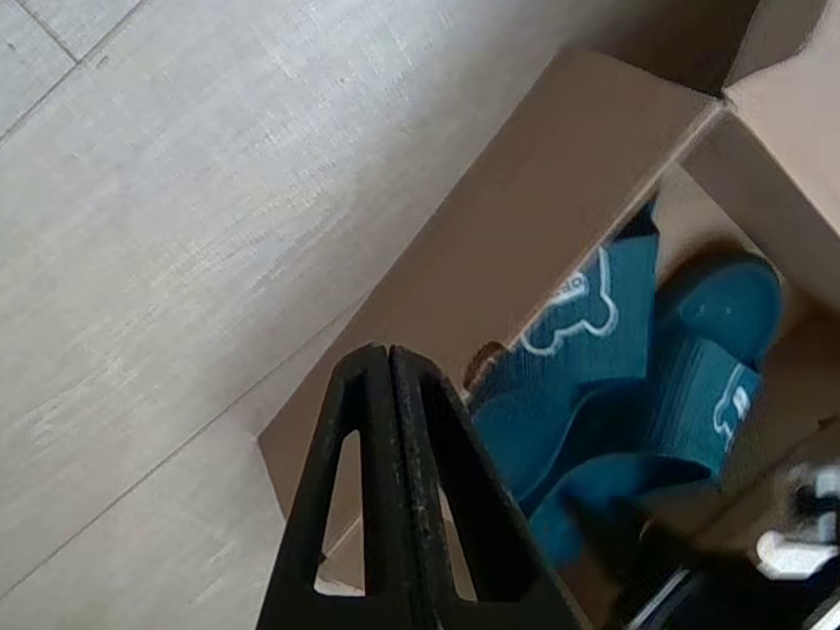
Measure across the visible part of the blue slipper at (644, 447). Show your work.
Real span ≈ 22.7 cm
Endpoints: (565, 563), (769, 268)
Span in pixels = √((769 - 565)² + (563 - 268)²) = 359 px
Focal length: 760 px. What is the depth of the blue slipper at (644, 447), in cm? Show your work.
Depth = focal length · real span / span in pixels = 760 · 22.7 / 359 = 48.1 cm
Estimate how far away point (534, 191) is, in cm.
36.1
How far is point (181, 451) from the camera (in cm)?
46.6
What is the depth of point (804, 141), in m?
0.33
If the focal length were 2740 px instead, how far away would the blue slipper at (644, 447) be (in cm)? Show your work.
Depth = focal length · real span / span in pixels = 2740 · 22.7 / 359 = 173.3 cm
